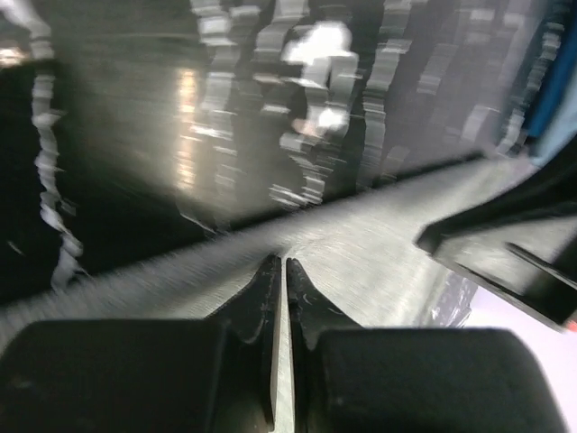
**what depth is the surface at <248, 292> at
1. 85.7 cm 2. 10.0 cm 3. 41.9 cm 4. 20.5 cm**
2

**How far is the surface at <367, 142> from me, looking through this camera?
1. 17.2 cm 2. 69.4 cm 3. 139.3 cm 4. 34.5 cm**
1

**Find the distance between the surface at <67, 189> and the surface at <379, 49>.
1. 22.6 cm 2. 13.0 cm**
2

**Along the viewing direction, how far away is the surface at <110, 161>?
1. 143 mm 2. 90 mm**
2

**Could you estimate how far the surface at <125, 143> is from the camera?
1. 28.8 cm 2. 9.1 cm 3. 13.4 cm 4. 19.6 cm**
2

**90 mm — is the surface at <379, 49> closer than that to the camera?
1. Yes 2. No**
2

